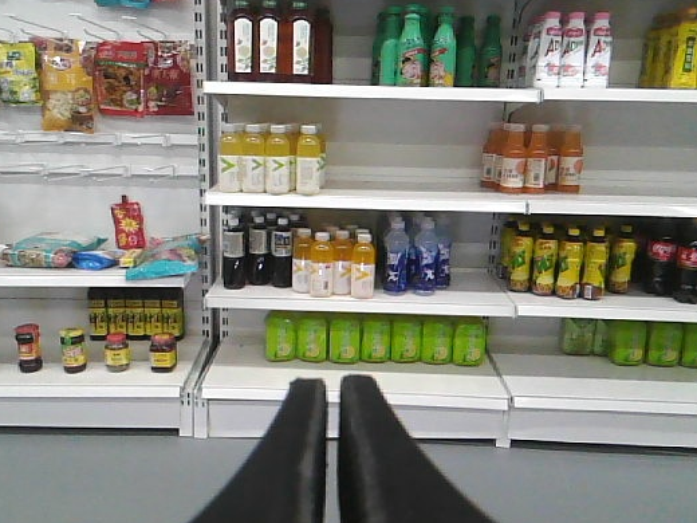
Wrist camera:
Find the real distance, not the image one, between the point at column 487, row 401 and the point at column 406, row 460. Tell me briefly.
Around 1.87 m, point to point.
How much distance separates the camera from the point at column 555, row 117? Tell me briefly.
2.00 m from the camera.
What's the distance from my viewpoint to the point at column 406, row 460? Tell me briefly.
Estimated at 0.09 m.
